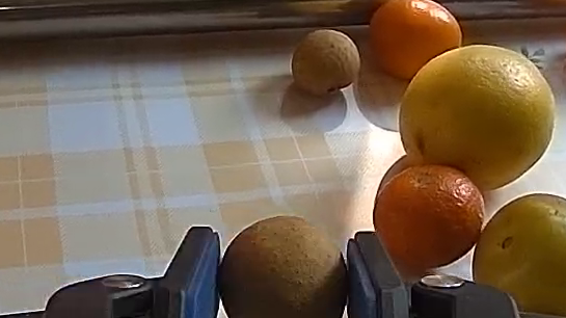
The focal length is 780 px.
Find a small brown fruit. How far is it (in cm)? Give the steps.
Pixel: (323, 64)
Edges: (291, 63), (360, 63)
Size in the image = 360 − 291 = 69 px
Real size ≈ 2.9 cm
Distance = focal length × real size / size in the image = 780 × 2.9 / 69 = 32.8 cm
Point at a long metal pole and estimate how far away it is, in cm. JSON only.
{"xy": [84, 5], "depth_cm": 31.3}
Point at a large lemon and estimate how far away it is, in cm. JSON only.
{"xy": [478, 115], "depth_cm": 26.7}
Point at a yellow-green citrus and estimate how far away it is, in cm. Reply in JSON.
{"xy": [542, 253], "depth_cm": 23.0}
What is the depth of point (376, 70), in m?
0.345
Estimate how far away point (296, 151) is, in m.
0.301
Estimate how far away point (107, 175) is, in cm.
27.5
